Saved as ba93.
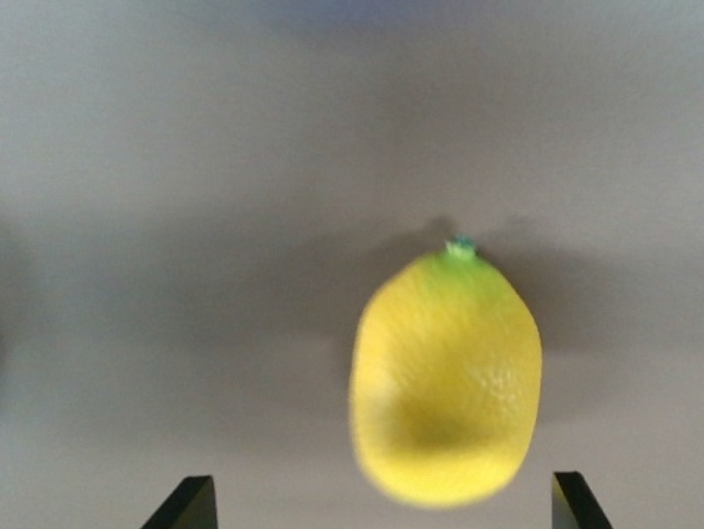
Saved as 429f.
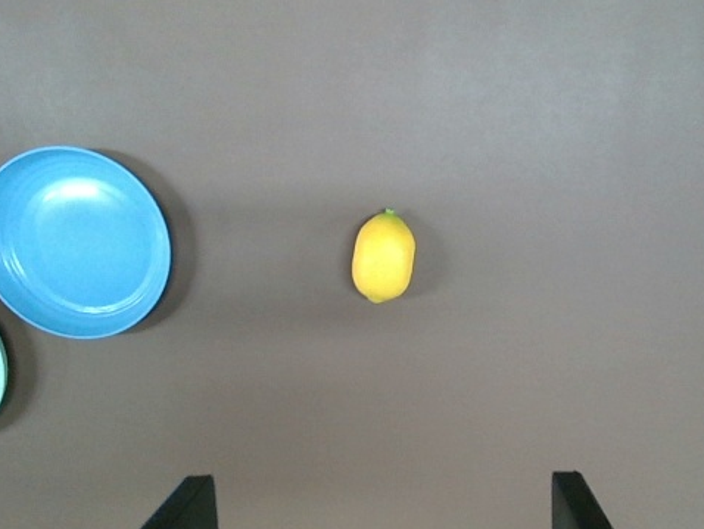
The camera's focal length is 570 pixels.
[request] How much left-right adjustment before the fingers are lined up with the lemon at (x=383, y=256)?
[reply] Close to 23 millimetres left.
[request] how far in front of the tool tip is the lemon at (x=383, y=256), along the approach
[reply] It's 381 millimetres.
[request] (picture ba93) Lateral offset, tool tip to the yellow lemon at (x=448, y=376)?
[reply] 18 millimetres right, more or less.
